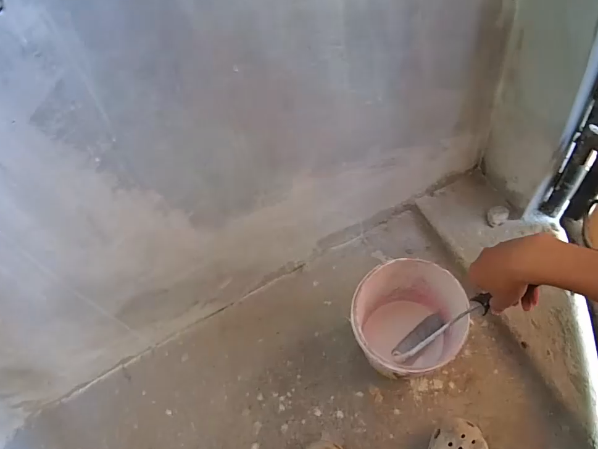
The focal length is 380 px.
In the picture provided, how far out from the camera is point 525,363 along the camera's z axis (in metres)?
0.55

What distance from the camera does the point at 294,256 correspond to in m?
0.71

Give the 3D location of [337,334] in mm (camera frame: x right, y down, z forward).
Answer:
(68, 195, 660)

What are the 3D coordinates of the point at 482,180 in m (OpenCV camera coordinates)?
(0.382, -0.105, 0.739)

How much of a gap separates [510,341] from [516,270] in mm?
353

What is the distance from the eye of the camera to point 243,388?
640mm

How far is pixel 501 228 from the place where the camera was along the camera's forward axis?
680 mm

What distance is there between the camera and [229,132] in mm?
444

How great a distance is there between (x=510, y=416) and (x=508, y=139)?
512 mm

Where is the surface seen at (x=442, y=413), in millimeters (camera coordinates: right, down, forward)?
(242, 316, 555)

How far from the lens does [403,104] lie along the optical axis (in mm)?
538

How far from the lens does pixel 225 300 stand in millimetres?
714

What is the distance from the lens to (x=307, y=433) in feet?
1.91

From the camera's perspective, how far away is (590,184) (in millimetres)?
530
